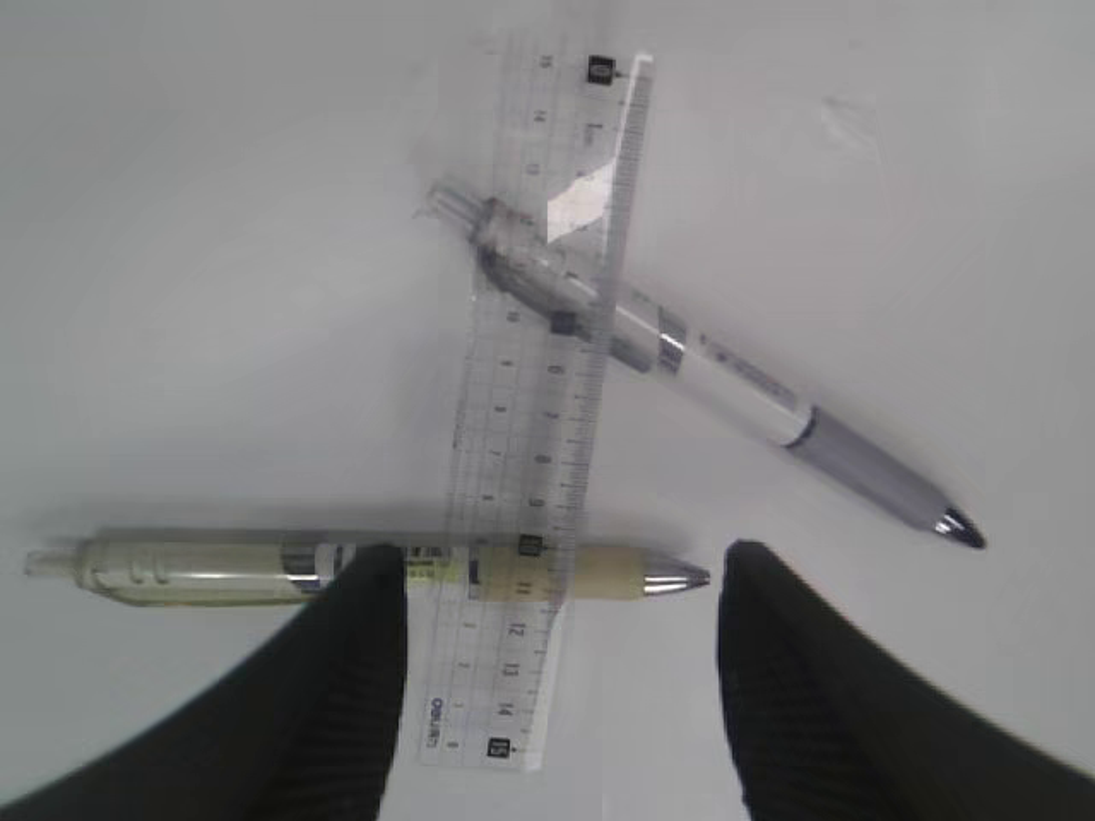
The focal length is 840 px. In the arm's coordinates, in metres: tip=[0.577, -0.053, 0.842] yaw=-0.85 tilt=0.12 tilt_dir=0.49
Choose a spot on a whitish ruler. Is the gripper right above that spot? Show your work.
Whitish ruler: at (539, 413)
Spot straight below the gripper: (552, 454)
Offset right in the image ≈ -0.003 m
Offset up in the image ≈ 0.009 m
Image right, in the arm's axes = (cos(yaw), sin(yaw)) = (cos(-0.85), sin(-0.85)) = (0.660, -0.751)
Image up, in the arm's axes = (-sin(yaw), cos(yaw)) = (0.751, 0.660)
Move = offset right * image right + offset up * image up = -0.003 * (0.660, -0.751) + 0.009 * (0.751, 0.660) = (0.005, 0.008) m
New position = tip + move = (0.577, -0.053) + (0.005, 0.008) = (0.582, -0.045) m
Distance to move = sqrt(0.005^2 + 0.008^2) = 0.009 m
Lined up (within 0.02 m)? 0.009 < 0.02, so yes
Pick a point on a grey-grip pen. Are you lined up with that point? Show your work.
Grey-grip pen: at (736, 385)
Spot straight below the gripper: (552, 454)
Offset right in the image ≈ 0.039 m
Offset up in the image ≈ 0.016 m
Image right, in the arm's axes = (cos(yaw), sin(yaw)) = (cos(-0.85), sin(-0.85)) = (0.660, -0.751)
Image up, in the arm's axes = (-sin(yaw), cos(yaw)) = (0.751, 0.660)
Move = offset right * image right + offset up * image up = 0.039 * (0.660, -0.751) + 0.016 * (0.751, 0.660) = (0.038, -0.019) m
New position = tip + move = (0.577, -0.053) + (0.038, -0.019) = (0.615, -0.072) m
Distance to move = sqrt(0.038^2 + (-0.019)^2) = 0.042 m
Lined up (within 0.02 m)? 0.042 >= 0.02, so no
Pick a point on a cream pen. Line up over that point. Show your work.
Cream pen: at (207, 561)
Spot straight below the gripper: (552, 454)
Offset right in the image ≈ -0.074 m
Offset up in the image ≈ -0.022 m
Image right, in the arm's axes = (cos(yaw), sin(yaw)) = (cos(-0.85), sin(-0.85)) = (0.660, -0.751)
Image up, in the arm's axes = (-sin(yaw), cos(yaw)) = (0.751, 0.660)
Move = offset right * image right + offset up * image up = -0.074 * (0.660, -0.751) + (-0.022) * (0.751, 0.660) = (-0.065, 0.041) m
New position = tip + move = (0.577, -0.053) + (-0.065, 0.041) = (0.512, -0.012) m
Distance to move = sqrt((-0.065)^2 + 0.041^2) = 0.077 m
Lined up before moving (within 0.02 m)? 0.077 >= 0.02, so no
